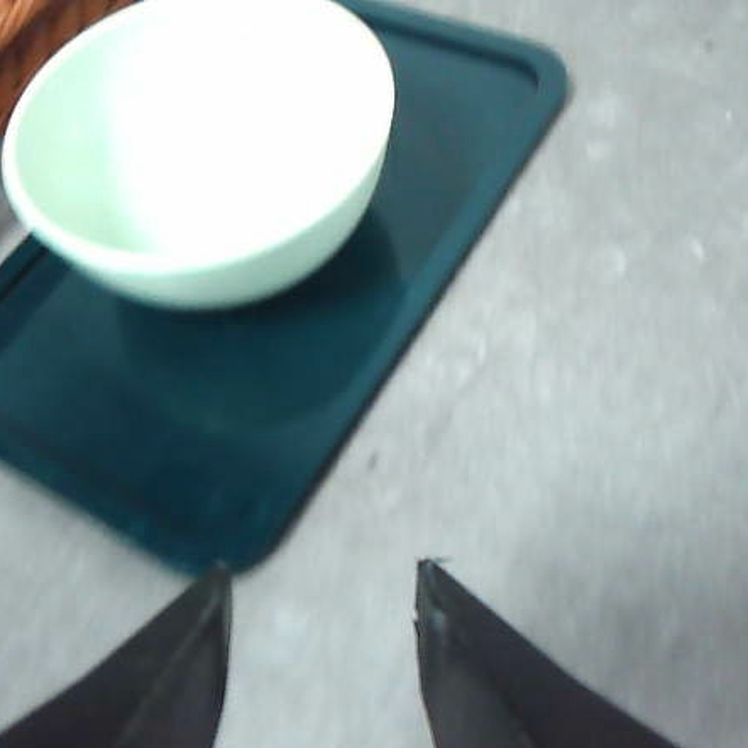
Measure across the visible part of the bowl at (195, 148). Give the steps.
Actual size ≈ 12.8 cm
Edge pixels: (2, 154), (383, 154)
Apparent size = 383 − 2 = 381 px
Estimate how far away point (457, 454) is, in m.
0.26
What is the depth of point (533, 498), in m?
0.25
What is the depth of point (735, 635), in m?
0.22
